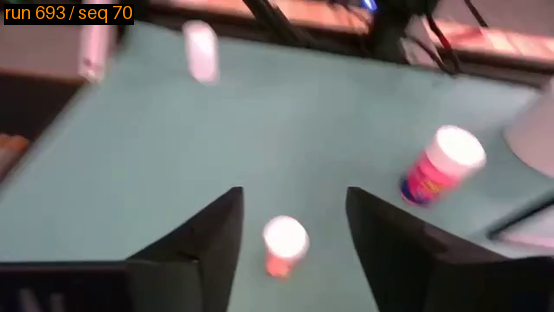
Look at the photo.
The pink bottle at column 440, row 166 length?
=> Approximately 3.1 in.
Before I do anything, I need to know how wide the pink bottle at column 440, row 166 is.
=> Approximately 1.6 in.
